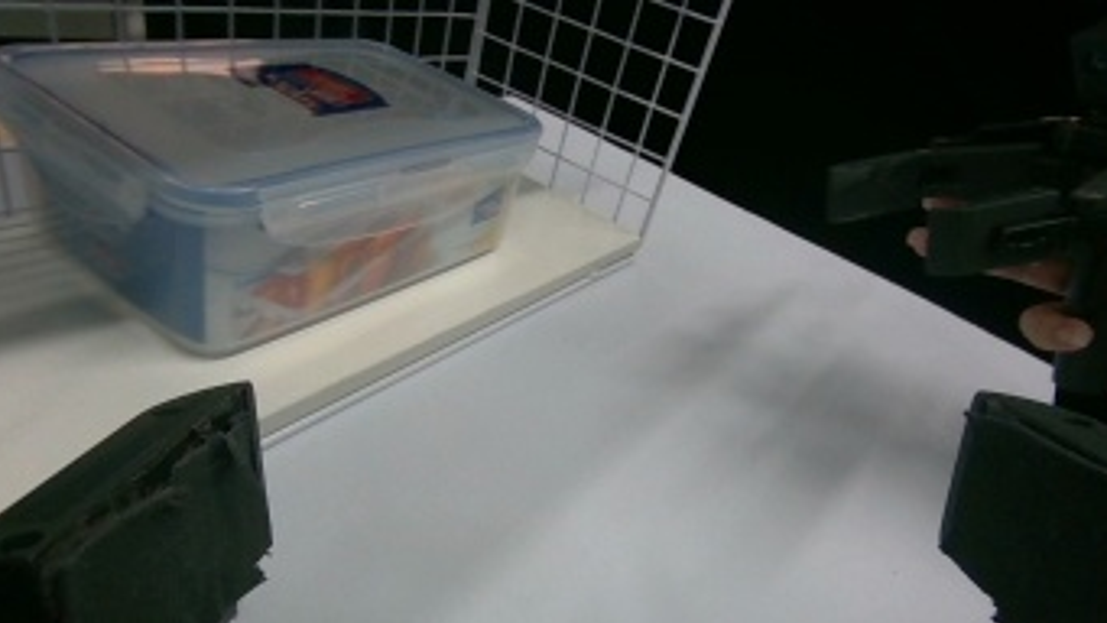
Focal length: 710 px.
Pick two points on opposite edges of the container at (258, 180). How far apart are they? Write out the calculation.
Actual span ~ 18.6 cm
Edges: (43, 202), (507, 191)
Span in pixels = sqrt((507 - 43)**2 + (202 - 191)**2) = 464 px
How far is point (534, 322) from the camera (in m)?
0.36
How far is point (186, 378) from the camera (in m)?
0.24
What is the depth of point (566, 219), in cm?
43.4
